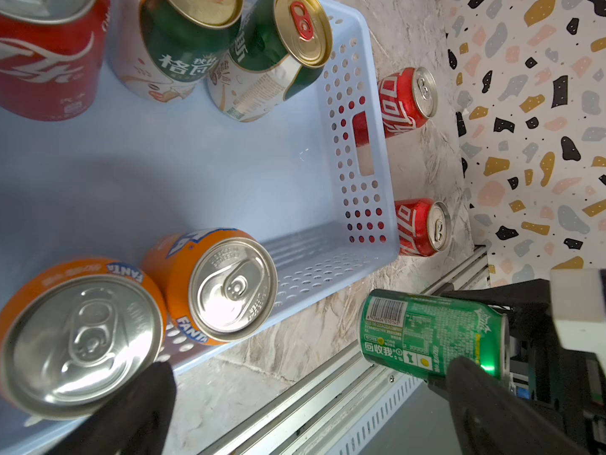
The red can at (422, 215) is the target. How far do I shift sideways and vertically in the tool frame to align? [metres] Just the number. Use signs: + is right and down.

(0.124, 0.055)

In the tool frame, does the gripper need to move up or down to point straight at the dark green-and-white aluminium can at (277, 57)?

up

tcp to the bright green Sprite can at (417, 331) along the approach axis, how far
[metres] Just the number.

0.095

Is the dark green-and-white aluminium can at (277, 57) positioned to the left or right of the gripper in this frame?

left

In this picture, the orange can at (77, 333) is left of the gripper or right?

left

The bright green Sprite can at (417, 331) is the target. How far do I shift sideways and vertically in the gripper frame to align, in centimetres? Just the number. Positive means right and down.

(8.3, 8.8)

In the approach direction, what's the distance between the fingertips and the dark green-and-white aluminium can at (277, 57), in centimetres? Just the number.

15.5

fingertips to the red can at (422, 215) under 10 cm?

nope

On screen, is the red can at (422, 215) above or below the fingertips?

above

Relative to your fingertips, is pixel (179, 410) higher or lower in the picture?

lower

